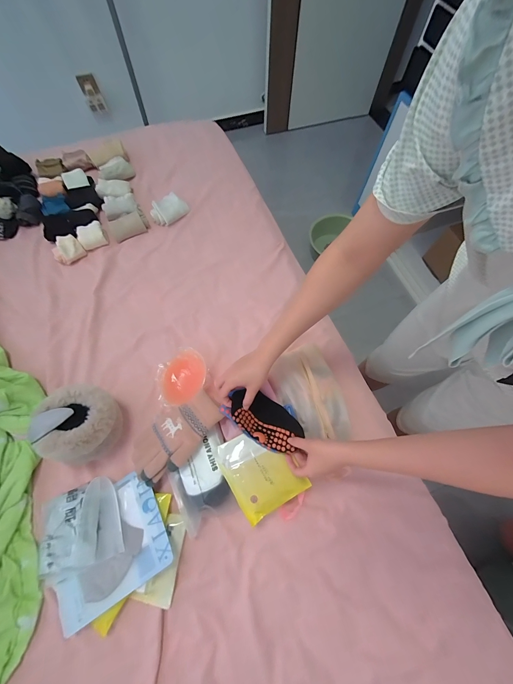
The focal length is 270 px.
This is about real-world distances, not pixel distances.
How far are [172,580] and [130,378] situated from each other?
400 mm

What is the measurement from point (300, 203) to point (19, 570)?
85.89 inches

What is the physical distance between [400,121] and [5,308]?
1601 millimetres

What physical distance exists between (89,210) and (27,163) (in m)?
0.317

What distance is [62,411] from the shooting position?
49.6 cm

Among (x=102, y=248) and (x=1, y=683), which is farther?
(x=102, y=248)

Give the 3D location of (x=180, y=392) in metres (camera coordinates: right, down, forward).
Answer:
(-0.168, 0.112, 0.600)

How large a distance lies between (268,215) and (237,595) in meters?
0.922

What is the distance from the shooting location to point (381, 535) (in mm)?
518

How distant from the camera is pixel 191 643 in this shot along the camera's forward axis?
0.462 m

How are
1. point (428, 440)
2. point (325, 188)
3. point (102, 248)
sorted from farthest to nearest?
1. point (325, 188)
2. point (102, 248)
3. point (428, 440)

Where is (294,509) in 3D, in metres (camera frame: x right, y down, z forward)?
(0.075, 0.324, 0.524)

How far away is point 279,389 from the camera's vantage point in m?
0.572

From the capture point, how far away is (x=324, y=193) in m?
2.011

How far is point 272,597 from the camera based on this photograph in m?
0.482

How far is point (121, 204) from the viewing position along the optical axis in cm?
80.1

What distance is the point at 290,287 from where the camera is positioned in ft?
2.409

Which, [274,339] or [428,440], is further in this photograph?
[274,339]

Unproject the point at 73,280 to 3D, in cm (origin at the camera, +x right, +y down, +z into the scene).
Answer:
(-49.6, -16.9, 73.3)

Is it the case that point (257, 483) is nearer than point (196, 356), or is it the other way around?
point (257, 483)

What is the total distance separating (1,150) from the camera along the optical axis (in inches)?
34.45

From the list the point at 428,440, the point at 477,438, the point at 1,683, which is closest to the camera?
the point at 477,438

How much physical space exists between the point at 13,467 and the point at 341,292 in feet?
2.268
